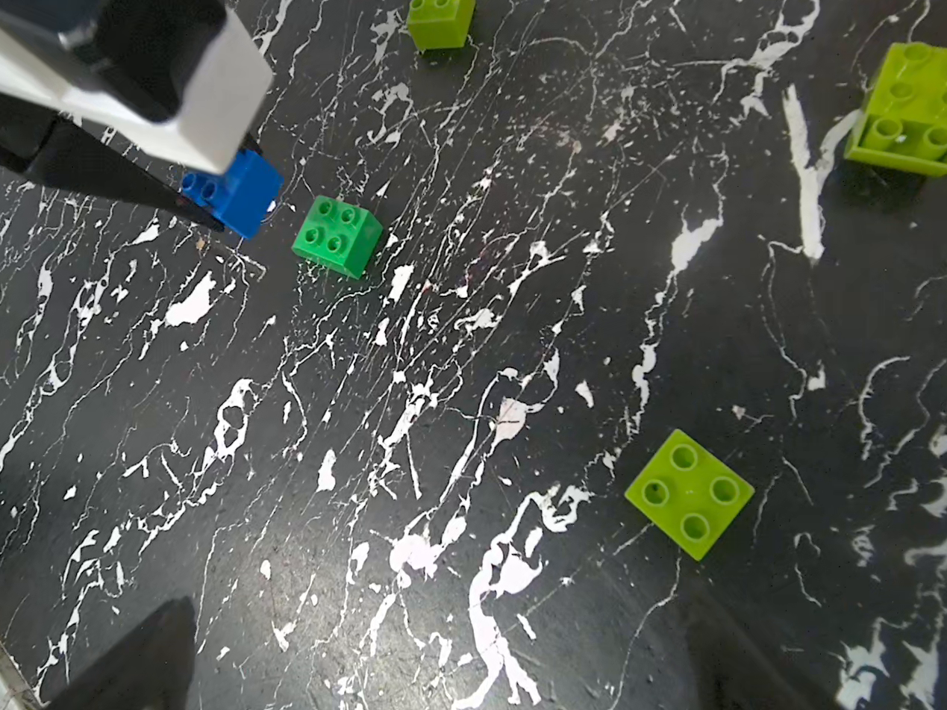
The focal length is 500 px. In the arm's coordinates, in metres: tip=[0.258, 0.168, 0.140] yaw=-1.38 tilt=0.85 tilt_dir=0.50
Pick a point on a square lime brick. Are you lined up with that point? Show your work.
Square lime brick: at (689, 493)
Spot straight below the gripper: (547, 573)
Gap right in the picture ≈ 0.056 m
Gap up in the picture ≈ 0.029 m
Picture right, in the arm's axes = (cos(yaw), sin(yaw)) = (cos(-1.38), sin(-1.38)) = (0.190, -0.982)
Picture up, in the arm's axes = (-sin(yaw), cos(yaw)) = (0.982, 0.190)
Move = gap right * picture right + gap up * picture up = 0.056 * (0.190, -0.982) + 0.029 * (0.982, 0.190) = (0.039, -0.049) m
Goal = tip + move = (0.258, 0.168) + (0.039, -0.049) = (0.297, 0.119) m
Distance to move = sqrt(0.039^2 + (-0.049)^2) = 0.063 m
Lined up (within 0.02 m)? 0.063 >= 0.02, so no
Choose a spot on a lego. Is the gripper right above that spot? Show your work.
Lego: at (908, 133)
Spot straight below the gripper: (547, 573)
Gap right in the picture ≈ 0.152 m
Gap up in the picture ≈ 0.153 m
Picture right, in the arm's axes = (cos(yaw), sin(yaw)) = (cos(-1.38), sin(-1.38)) = (0.190, -0.982)
Picture up, in the arm's axes = (-sin(yaw), cos(yaw)) = (0.982, 0.190)
Move = gap right * picture right + gap up * picture up = 0.152 * (0.190, -0.982) + 0.153 * (0.982, 0.190) = (0.179, -0.120) m
Goal = tip + move = (0.258, 0.168) + (0.179, -0.120) = (0.437, 0.048) m
Distance to move = sqrt(0.179^2 + (-0.120)^2) = 0.216 m
Lined up (within 0.02 m)? 0.216 >= 0.02, so no
